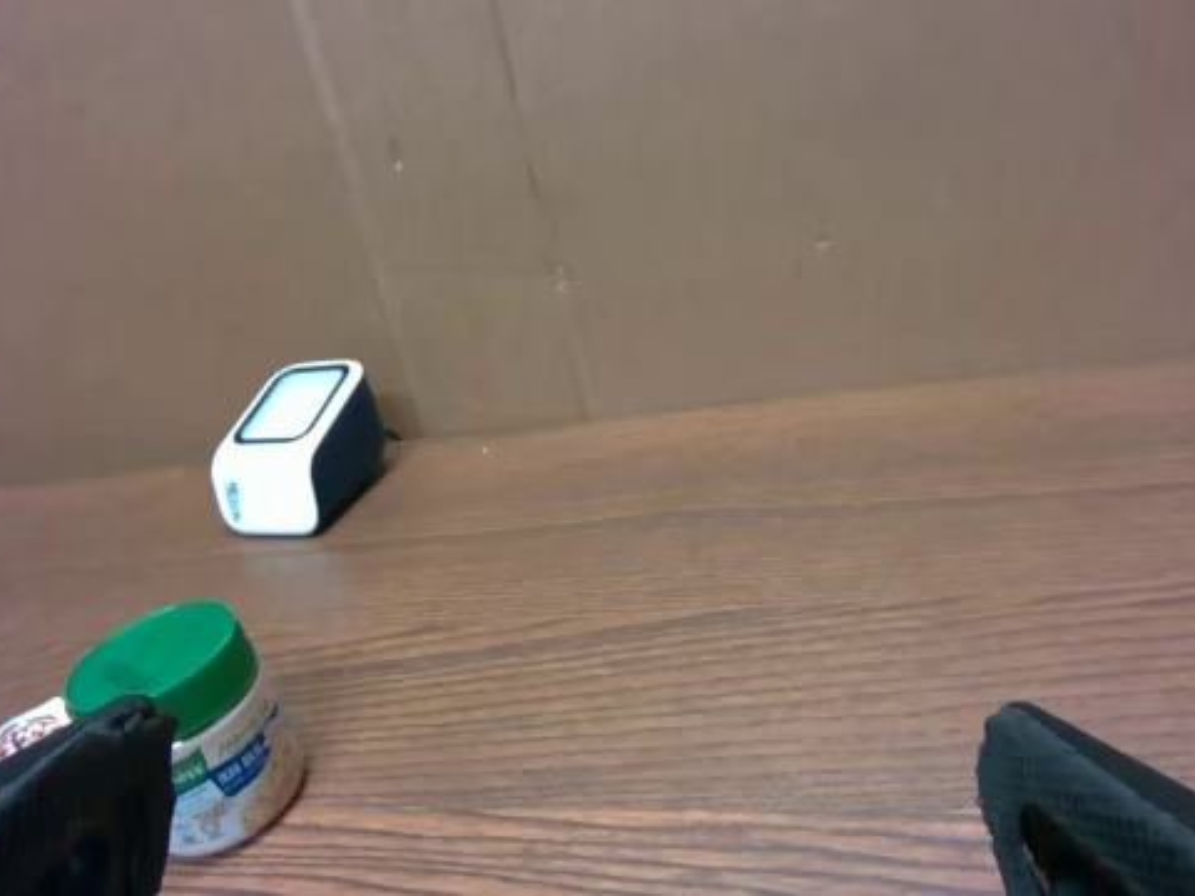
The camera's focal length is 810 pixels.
Q: For the white barcode scanner to be kept by the crop, which half of the frame should be trimmed off, left or right?
A. right B. left
A: A.
Q: Someone facing the camera is told to glance toward the jar. With 12 o'clock straight ahead, should they glance nearer 9 o'clock or 3 o'clock?
A. 3 o'clock B. 9 o'clock
A: A.
Q: With y pointing up, when moving the mouse from the white barcode scanner to the jar, is the vertical offset negative or positive?
A. positive B. negative
A: B.
Q: Where, left or right, would the white barcode scanner be in a left-right mirrored copy of the picture?
A. left B. right
A: B.
